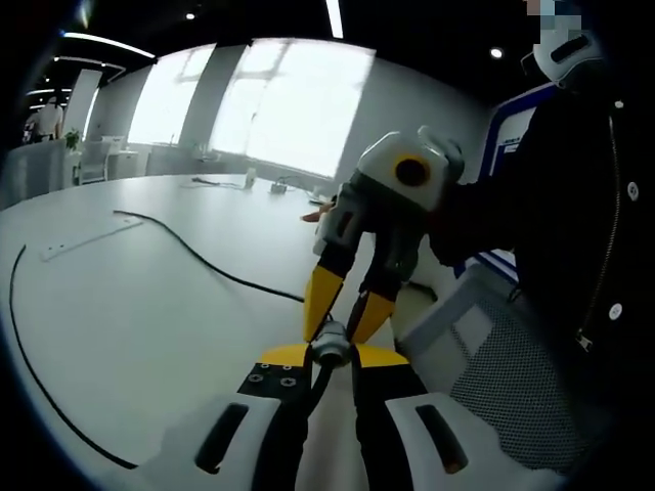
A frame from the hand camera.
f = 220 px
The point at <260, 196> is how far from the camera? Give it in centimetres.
103.3 centimetres
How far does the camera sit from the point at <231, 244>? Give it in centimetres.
43.4 centimetres
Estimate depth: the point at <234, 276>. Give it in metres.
0.331 metres
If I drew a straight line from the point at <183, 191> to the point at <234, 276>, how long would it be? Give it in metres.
0.666 metres
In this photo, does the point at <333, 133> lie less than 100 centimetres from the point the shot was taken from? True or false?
false
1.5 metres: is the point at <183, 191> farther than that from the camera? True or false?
false
